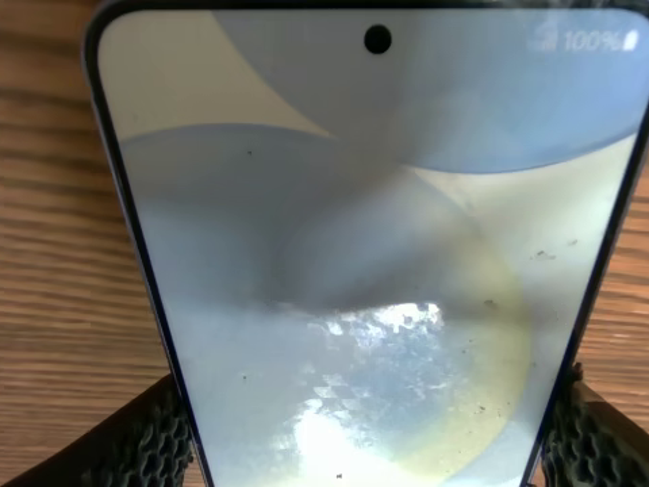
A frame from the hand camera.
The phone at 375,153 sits 57 mm from the gripper's fingertips.
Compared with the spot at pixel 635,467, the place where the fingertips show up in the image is higher.
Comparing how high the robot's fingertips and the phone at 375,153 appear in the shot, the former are lower.
